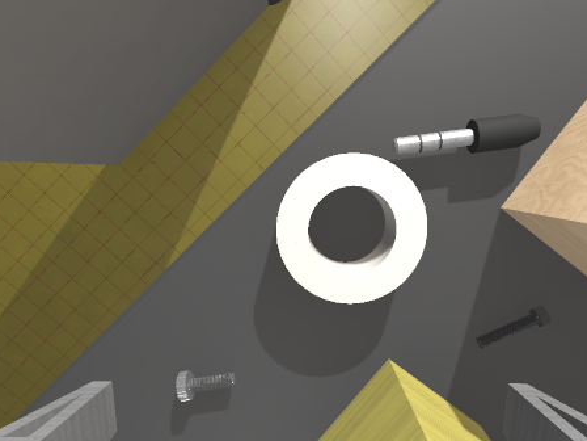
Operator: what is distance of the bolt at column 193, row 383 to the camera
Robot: About 0.157 meters
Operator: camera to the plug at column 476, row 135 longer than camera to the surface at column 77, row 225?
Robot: No
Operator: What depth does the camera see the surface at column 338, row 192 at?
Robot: About 0.154 meters
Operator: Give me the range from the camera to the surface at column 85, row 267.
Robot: About 0.889 meters
